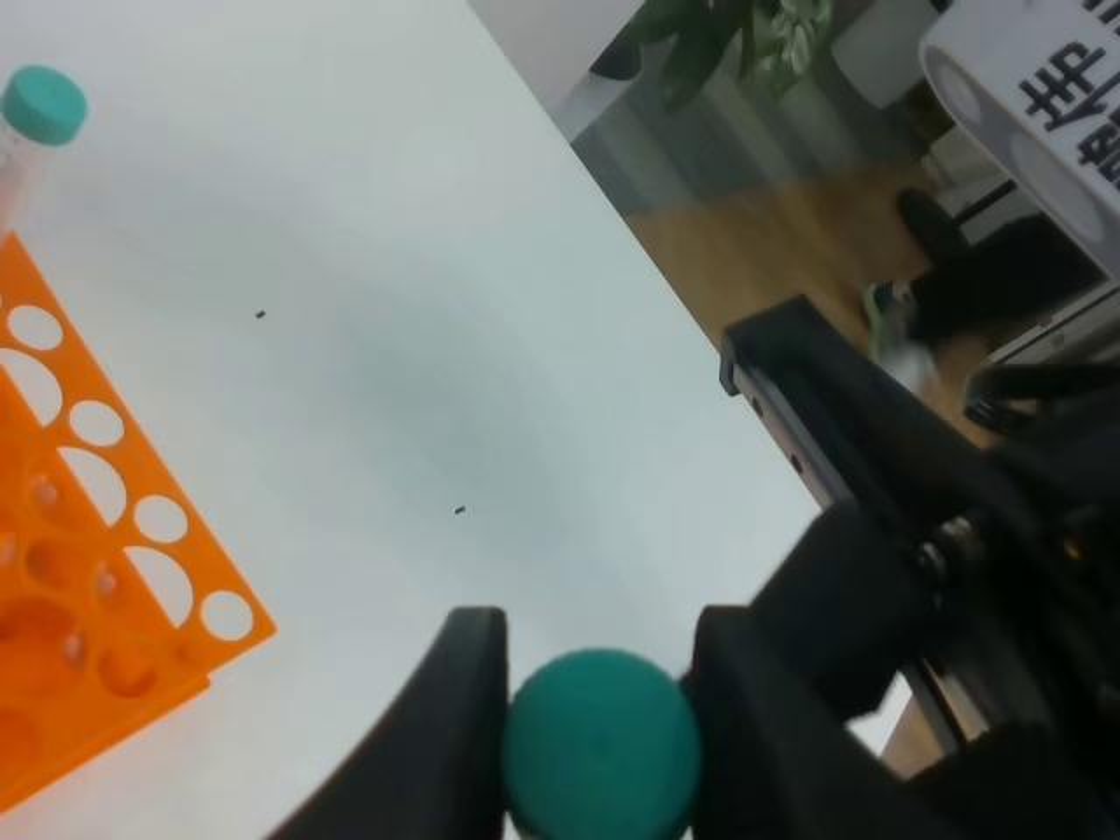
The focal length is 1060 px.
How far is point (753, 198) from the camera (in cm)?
316.0
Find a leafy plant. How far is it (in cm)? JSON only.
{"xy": [779, 34], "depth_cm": 146.3}
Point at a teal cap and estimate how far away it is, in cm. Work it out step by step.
Position in the image: (601, 744)
Endpoints: (503, 744), (699, 744)
Size in the image = 699 − 503 = 196 px
Physical size ≈ 1.9 cm
Depth = focal length × physical size / size in the image = 1060 × 1.9 / 196 = 10.3 cm
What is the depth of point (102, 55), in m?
0.490
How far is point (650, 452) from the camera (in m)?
0.625
